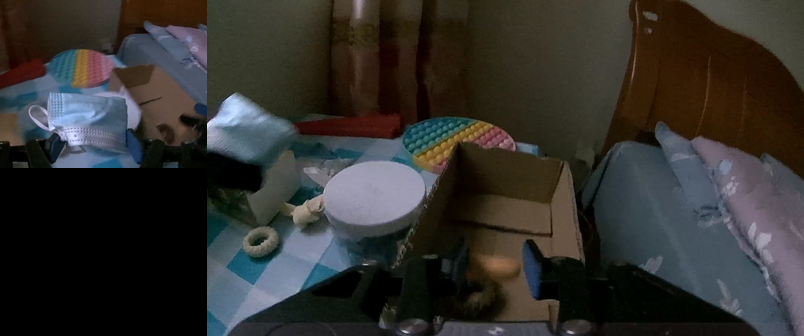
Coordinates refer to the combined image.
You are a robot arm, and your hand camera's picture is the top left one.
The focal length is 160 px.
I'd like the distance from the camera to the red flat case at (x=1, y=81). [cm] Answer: Roughly 38 cm from the viewpoint.
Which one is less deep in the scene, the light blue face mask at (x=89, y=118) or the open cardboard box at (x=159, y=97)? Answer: The light blue face mask is nearer the lens.
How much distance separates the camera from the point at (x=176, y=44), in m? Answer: Approximately 0.95 m.
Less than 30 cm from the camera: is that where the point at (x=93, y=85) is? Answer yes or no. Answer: No.
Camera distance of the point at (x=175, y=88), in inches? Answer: 14 in from the camera.
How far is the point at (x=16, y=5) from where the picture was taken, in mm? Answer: 489 mm, roughly.
